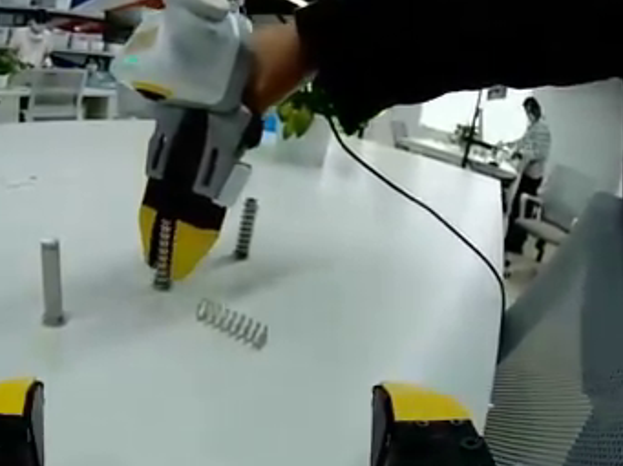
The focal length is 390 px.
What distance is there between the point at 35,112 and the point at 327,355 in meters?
2.990

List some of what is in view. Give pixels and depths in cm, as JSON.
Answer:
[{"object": "bare metal pin", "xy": [52, 280], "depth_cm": 19.2}]

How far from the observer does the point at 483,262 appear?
0.524 m

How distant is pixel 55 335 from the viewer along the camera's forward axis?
0.636 ft

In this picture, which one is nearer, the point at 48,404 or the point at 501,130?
the point at 48,404

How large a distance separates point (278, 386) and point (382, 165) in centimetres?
103.0

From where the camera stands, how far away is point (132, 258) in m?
0.316

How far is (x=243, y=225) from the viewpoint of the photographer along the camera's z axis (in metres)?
0.363

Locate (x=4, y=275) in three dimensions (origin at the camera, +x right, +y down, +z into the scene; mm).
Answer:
(-233, 37, 228)

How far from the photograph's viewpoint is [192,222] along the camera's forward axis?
0.256 metres

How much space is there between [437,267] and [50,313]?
419 mm

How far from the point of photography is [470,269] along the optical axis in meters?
0.482

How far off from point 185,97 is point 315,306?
19.4 centimetres

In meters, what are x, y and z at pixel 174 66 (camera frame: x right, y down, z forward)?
(-0.073, -0.094, 0.191)

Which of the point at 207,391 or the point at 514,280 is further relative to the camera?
the point at 514,280

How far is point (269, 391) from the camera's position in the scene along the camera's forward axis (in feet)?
0.691

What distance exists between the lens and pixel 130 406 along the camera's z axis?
168 millimetres

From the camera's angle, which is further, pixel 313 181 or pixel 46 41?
pixel 46 41
